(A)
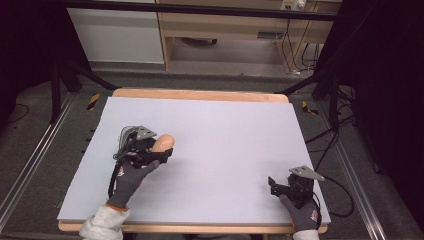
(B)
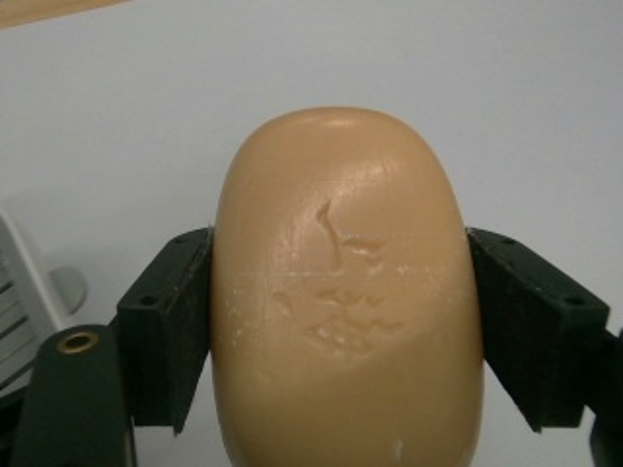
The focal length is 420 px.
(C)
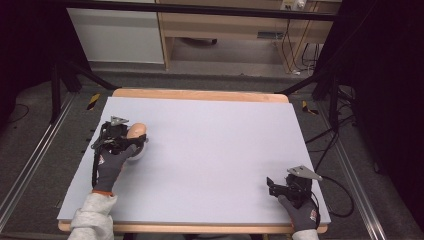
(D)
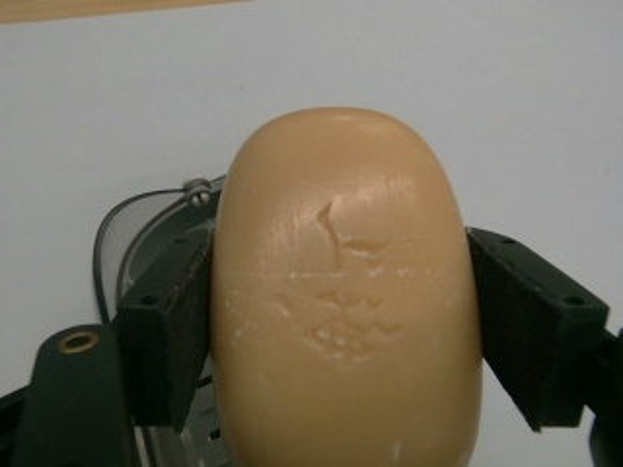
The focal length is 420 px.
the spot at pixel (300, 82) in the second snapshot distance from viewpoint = 28.5 cm.
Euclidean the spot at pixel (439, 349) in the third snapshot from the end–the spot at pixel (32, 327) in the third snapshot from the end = 13.6 cm.
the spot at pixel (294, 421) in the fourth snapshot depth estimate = 7.2 cm.
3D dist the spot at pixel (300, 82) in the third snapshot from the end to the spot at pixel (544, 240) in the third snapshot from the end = 17.8 cm.
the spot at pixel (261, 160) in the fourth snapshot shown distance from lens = 8.9 cm.
